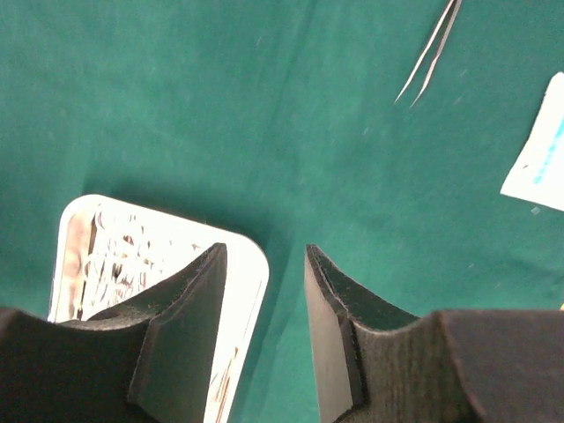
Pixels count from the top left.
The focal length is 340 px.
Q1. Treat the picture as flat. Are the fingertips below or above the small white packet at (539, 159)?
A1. Below.

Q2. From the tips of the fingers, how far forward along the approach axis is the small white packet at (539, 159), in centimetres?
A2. Roughly 12.1 centimetres.

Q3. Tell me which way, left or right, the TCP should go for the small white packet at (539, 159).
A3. Right.

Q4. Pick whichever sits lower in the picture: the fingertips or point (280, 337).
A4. Point (280, 337).

